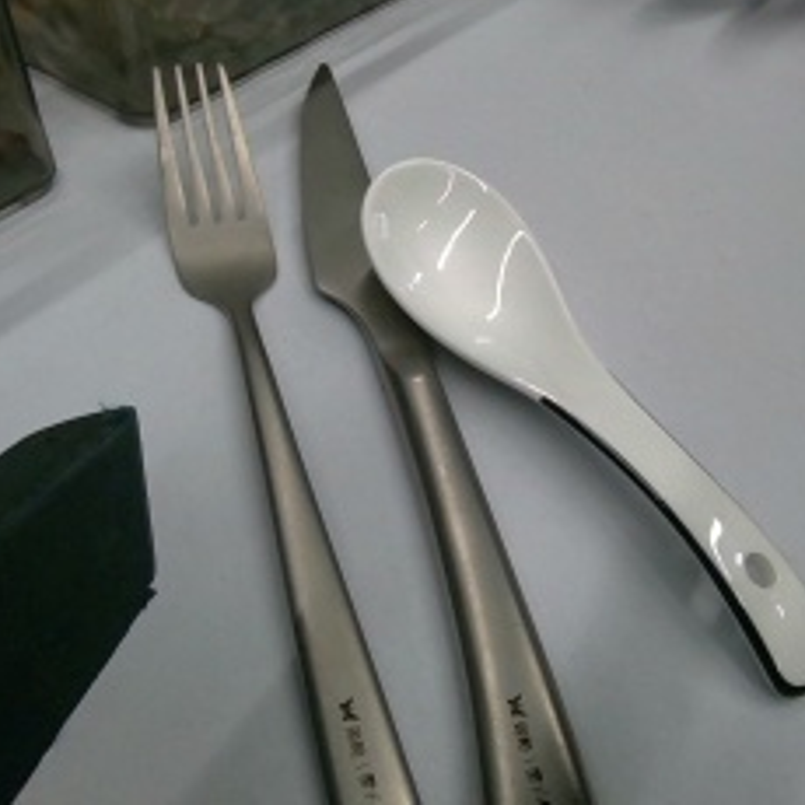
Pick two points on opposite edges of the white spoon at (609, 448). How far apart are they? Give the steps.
Actual size: about 13.5 cm
Opposite edges: (386, 169), (804, 691)
Size in the image = sqrt((804 - 386)^2 + (691 - 169)^2) = 669 px
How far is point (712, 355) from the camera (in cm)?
18.5
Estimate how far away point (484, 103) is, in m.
0.25
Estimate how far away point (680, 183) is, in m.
0.23
